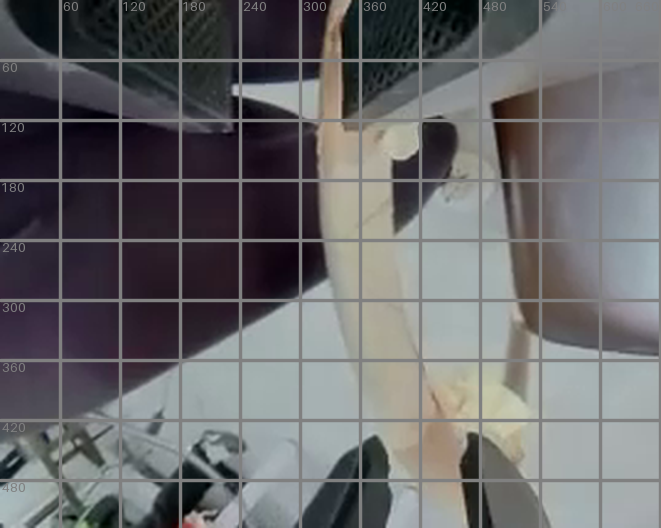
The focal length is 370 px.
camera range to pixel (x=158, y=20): 3 in
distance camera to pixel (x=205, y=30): 3 in
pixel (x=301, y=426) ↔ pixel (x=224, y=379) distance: 14 in
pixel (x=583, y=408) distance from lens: 30 in
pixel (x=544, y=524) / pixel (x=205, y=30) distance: 7 in
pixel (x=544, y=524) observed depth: 4 in
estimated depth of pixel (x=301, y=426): 48 in
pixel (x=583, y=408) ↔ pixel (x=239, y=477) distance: 56 in
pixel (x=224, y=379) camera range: 54 in
